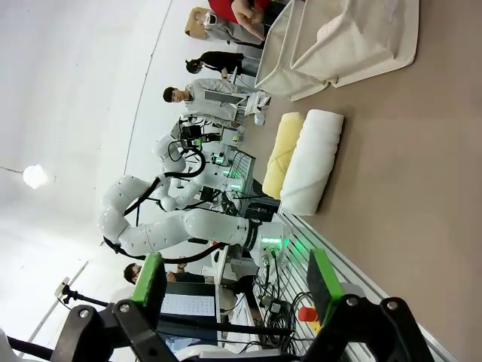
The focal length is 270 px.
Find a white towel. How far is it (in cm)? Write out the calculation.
Position in the image: (310, 167)
Opposite edges: (293, 213), (330, 112)
Apparent size = √((330 - 293)² + (213 - 112)²) = 108 px
Physical size ≈ 21.1 cm
Depth = focal length × physical size / apparent size = 270 × 21.1 / 108 = 52.8 cm
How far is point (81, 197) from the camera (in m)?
4.768
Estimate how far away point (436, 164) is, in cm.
27.2
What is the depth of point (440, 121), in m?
0.270
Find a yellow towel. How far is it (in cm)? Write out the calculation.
Position in the image: (290, 127)
Opposite edges: (268, 196), (295, 112)
Apparent size = √((295 - 268)² + (196 - 112)²) = 88 px
Physical size ≈ 22.4 cm
Depth = focal length × physical size / apparent size = 270 × 22.4 / 88 = 68.7 cm
